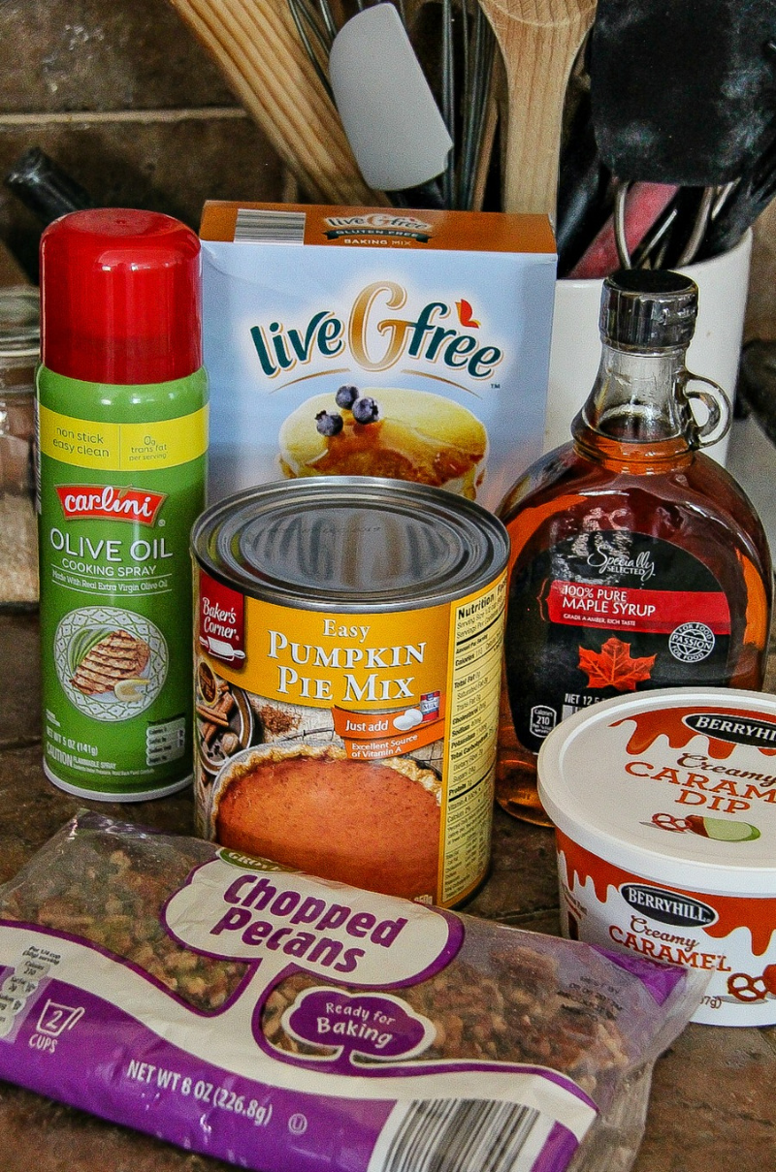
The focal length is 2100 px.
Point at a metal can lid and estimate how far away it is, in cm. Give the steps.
Pixel: (352, 544)
Edge pixels: (192, 539), (506, 549)
Size in the image = √((506 - 192)² + (549 - 539)²) = 314 px
Real size ≈ 10.2 cm
Distance = focal length · real size / size in the image = 2100 · 10.2 / 314 = 68.2 cm
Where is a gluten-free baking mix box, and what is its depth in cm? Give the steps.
Pixel: (376, 342)
Edge pixels: (204, 335), (549, 353)
Size in the image = √((549 - 204)² + (353 - 335)²) = 345 px
Real size ≈ 12.5 cm
Distance = focal length · real size / size in the image = 2100 · 12.5 / 345 = 76.1 cm
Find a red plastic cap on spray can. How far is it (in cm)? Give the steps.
Pixel: (121, 297)
Edge pixels: (97, 210), (142, 383)
Size in the image = √((142 - 97)² + (383 - 210)²) = 179 px
Real size ≈ 5.8 cm
Distance = focal length · real size / size in the image = 2100 · 5.8 / 179 = 68.0 cm
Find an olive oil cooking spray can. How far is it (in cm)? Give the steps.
Pixel: (117, 499)
Edge pixels: (117, 800), (122, 213)
Size in the image = √((122 - 117)² + (800 - 213)²) = 587 px
Real size ≈ 19.7 cm
Distance = focal length · real size / size in the image = 2100 · 19.7 / 587 = 70.5 cm
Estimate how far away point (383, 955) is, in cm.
62.8
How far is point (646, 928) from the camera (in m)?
0.64
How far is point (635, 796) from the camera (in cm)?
65.6
